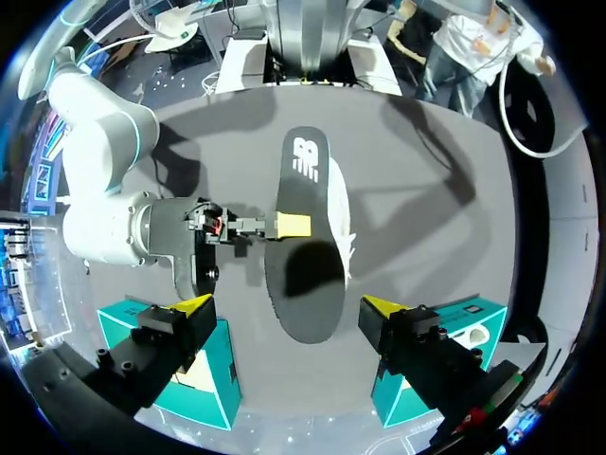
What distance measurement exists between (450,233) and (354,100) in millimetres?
444

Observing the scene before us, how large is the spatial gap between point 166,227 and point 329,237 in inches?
7.01

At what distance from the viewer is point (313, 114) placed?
1.464 feet

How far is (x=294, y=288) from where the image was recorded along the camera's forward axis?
0.692 feet

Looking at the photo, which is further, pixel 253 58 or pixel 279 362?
pixel 253 58

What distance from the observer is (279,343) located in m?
0.430

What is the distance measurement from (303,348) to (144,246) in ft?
1.366

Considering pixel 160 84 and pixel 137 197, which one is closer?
pixel 137 197

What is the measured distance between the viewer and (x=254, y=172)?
444mm

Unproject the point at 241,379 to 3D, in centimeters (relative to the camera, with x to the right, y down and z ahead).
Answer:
(-15.3, 42.7, 42.6)

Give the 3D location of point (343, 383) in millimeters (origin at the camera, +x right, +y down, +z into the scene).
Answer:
(130, 434, 420)

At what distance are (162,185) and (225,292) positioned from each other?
330 mm

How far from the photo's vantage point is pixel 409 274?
430mm

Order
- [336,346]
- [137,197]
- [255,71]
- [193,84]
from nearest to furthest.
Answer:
[137,197] < [336,346] < [255,71] < [193,84]

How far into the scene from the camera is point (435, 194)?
0.434 metres

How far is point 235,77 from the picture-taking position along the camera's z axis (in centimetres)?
67.5

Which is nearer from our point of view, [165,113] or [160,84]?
[165,113]

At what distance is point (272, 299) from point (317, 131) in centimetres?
20.9

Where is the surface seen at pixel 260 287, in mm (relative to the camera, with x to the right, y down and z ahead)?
(-81, 137, 435)

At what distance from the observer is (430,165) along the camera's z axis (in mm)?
437

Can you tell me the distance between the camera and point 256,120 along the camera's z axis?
448mm

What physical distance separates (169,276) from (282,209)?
1.358 ft

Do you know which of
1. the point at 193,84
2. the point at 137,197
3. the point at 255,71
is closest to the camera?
the point at 137,197
